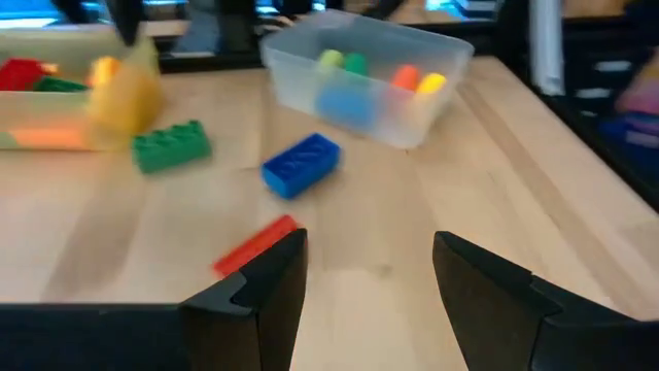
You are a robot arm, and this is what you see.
When you look at this picture and think about how far things are from the camera, which would you say is nearer, the spot at (530, 66) or the spot at (420, 137)? the spot at (420, 137)
When you look at this picture and think about how far things are from the camera, which would you say is nearer, the spot at (206, 264) or the spot at (304, 271)? the spot at (304, 271)
When you look at this picture and think about how far things are from the camera, which would you say is nearer, the spot at (166, 208) or the spot at (93, 273)? the spot at (93, 273)
What's the range from the camera to the spot at (473, 130)? Roughly is fine. 35 centimeters
Between the spot at (473, 130) and the spot at (420, 137), what's the distance? Roughly is fine. 7 centimeters
